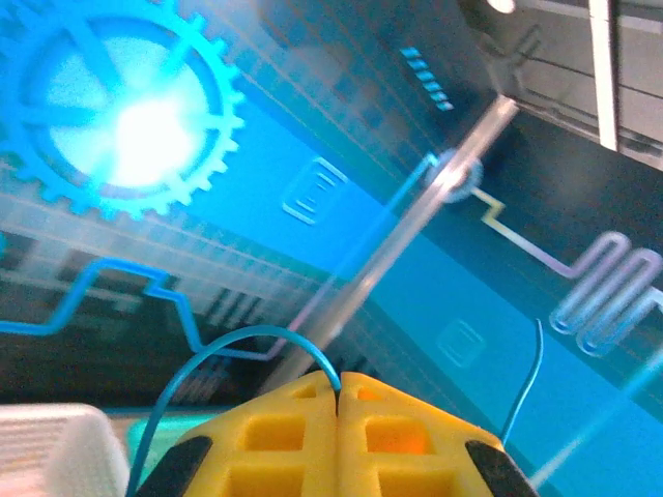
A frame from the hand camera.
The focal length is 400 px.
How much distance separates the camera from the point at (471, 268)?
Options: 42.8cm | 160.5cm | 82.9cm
82.9cm
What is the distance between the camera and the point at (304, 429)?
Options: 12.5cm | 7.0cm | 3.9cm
7.0cm
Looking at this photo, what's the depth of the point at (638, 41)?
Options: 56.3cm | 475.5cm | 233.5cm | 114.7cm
233.5cm
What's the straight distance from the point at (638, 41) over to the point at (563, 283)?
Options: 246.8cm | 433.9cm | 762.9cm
246.8cm
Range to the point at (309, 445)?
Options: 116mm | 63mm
63mm
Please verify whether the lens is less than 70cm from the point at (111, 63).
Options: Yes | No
Yes
